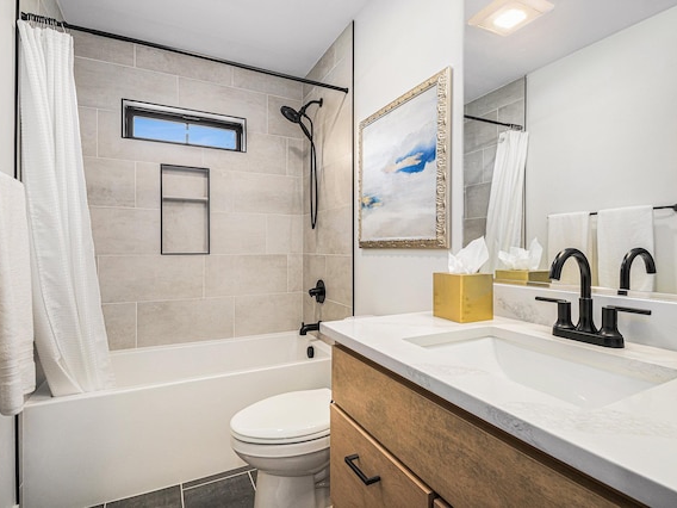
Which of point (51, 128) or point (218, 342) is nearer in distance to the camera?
point (51, 128)

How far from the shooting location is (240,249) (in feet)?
8.84

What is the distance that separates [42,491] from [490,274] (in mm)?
2006

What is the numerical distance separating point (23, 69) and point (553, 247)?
2.23 metres

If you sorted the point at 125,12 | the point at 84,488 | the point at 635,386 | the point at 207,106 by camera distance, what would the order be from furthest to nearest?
the point at 207,106 > the point at 125,12 > the point at 84,488 > the point at 635,386

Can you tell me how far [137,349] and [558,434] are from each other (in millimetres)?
2541

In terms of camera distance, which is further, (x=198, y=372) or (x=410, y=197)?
(x=198, y=372)

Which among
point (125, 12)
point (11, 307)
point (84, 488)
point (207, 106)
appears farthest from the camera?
point (207, 106)

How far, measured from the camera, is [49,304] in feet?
5.12

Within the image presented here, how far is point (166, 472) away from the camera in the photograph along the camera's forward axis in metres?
1.72

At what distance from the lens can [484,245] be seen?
118 centimetres

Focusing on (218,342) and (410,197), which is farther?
(218,342)

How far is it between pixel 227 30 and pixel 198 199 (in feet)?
3.62

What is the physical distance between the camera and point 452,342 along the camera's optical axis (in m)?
1.01

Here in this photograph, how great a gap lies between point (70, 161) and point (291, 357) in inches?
72.8

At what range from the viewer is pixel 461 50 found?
1355 millimetres

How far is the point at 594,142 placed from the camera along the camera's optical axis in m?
0.97

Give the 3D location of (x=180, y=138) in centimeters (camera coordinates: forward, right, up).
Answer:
(253, -110, 81)

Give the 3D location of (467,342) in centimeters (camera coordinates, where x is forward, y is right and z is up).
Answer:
(102, 37, -26)

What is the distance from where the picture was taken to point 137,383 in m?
2.34

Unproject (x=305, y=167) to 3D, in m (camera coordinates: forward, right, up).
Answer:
(2.86, -0.26, 0.69)

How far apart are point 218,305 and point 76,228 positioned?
1.14 meters

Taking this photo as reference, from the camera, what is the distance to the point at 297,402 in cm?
156
